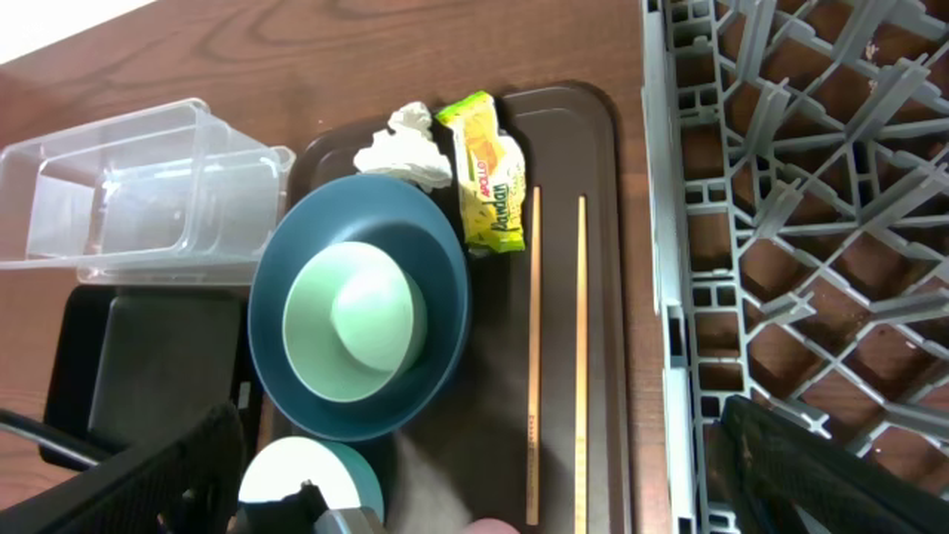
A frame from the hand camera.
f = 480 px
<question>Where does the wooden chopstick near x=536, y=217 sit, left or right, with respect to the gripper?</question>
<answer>Should be right.</answer>
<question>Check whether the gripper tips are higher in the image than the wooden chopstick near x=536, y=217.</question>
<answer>No.</answer>
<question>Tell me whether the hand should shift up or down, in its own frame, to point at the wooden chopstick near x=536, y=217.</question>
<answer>It's down in the gripper's frame.</answer>
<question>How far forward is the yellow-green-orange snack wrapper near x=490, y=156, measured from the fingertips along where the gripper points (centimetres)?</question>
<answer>30 centimetres.</answer>
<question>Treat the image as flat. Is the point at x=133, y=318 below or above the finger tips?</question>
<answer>The point at x=133, y=318 appears above the finger tips in the image.</answer>
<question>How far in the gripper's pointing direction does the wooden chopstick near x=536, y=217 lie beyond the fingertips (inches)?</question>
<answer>About 11 inches, forward only.</answer>
